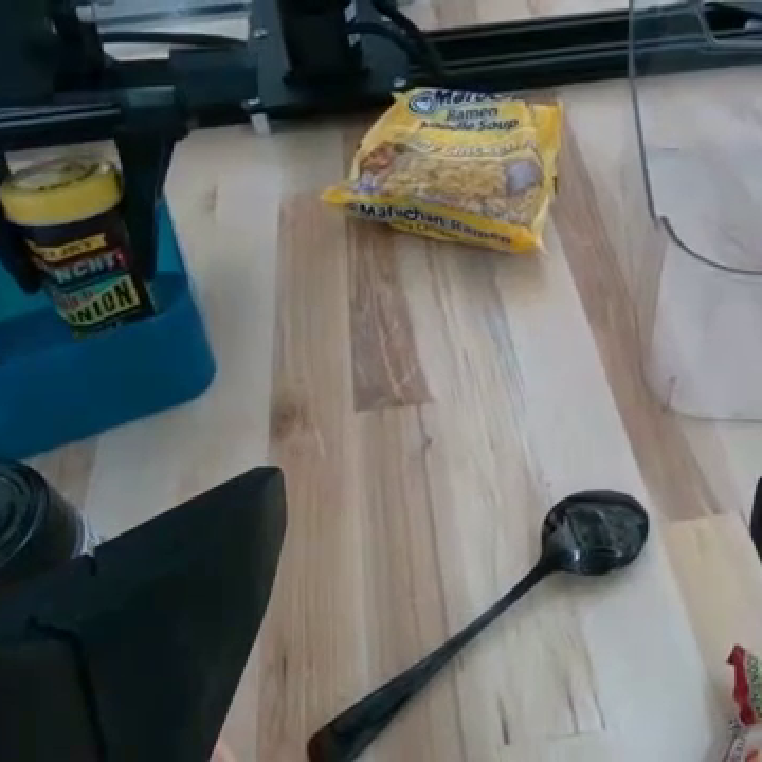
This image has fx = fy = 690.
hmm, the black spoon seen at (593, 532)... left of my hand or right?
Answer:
right
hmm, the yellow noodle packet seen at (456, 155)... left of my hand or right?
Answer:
left
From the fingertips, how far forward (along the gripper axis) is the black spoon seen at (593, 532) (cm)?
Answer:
15.8 cm
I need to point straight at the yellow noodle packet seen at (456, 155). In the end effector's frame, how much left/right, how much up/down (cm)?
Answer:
1.4 cm left, 4.0 cm up
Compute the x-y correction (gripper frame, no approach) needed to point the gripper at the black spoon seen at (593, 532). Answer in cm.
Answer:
4.7 cm right, 10.7 cm down
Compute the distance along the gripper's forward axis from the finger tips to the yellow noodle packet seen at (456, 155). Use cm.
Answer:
33.8 cm
